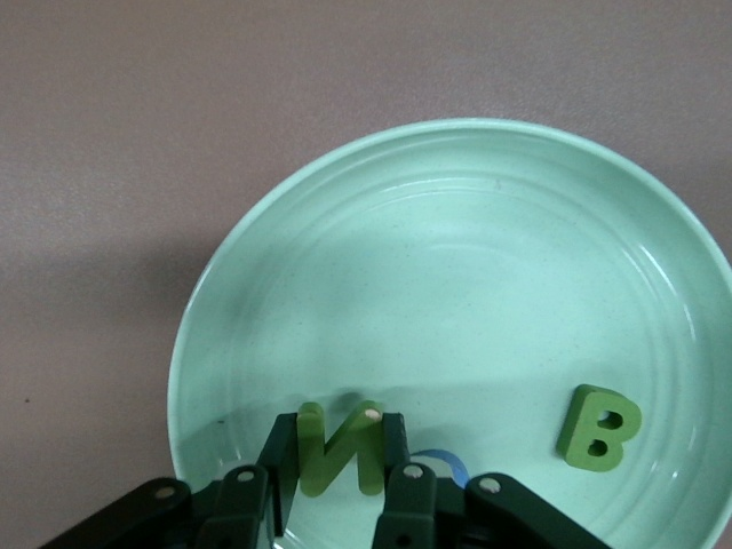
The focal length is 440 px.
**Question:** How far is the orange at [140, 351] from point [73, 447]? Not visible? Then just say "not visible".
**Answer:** not visible

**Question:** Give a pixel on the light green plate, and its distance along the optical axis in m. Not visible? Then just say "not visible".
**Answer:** [458, 263], 0.162 m

